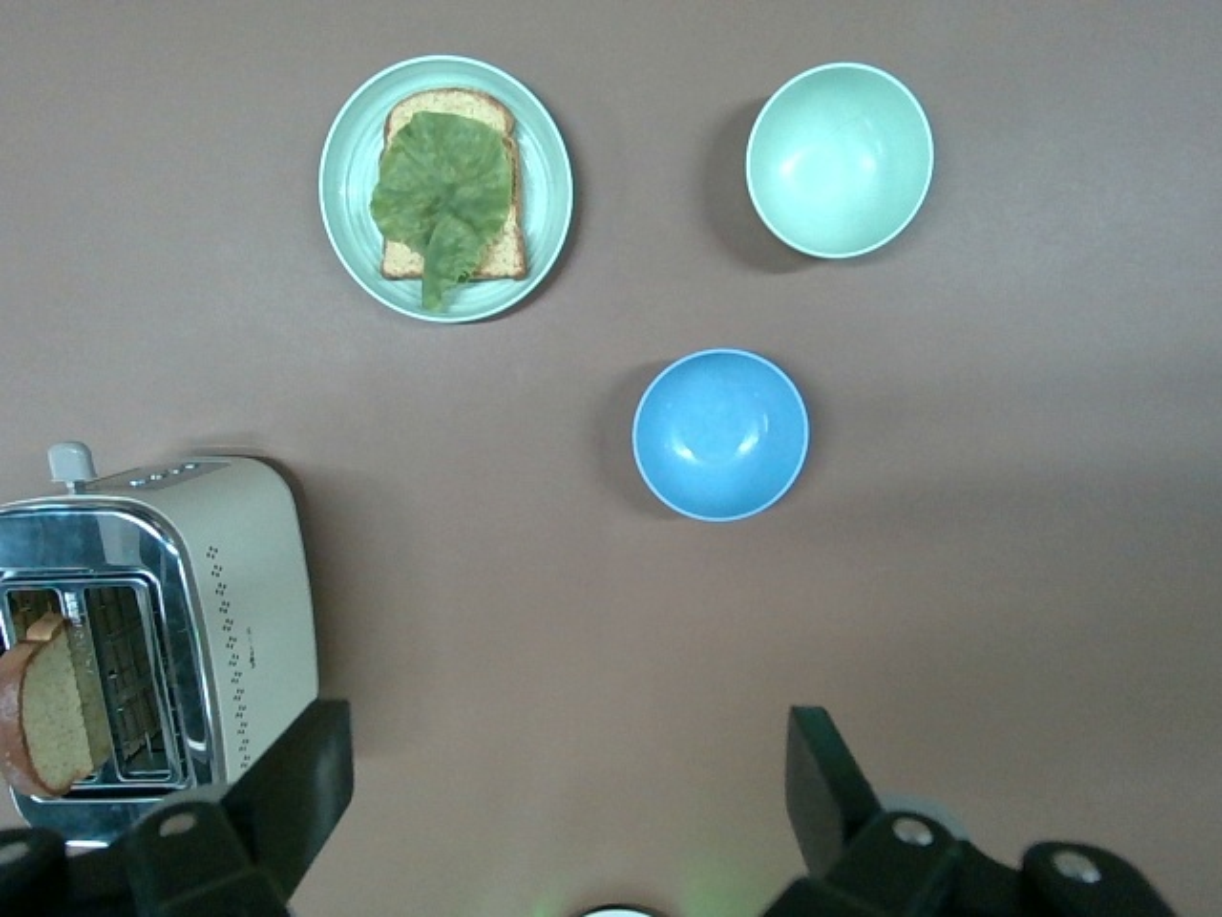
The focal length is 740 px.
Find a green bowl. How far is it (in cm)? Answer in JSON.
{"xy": [842, 138], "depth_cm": 56.8}
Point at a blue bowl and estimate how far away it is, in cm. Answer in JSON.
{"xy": [722, 425], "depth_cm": 61.0}
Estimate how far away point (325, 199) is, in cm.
57.8
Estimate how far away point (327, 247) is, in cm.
60.7
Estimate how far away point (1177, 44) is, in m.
0.56
